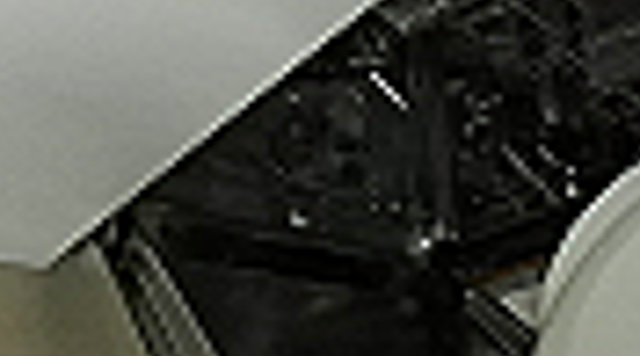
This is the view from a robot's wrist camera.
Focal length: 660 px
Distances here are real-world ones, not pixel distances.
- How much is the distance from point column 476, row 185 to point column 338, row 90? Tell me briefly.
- Around 11.4 inches.
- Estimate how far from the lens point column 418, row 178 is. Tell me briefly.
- 47.1 inches, roughly.
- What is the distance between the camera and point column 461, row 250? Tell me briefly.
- Looks like 43.1 inches.
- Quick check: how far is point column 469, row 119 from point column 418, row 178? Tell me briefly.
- That's roughly 5.6 inches.
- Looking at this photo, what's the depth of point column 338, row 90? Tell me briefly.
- 46.0 inches or so.
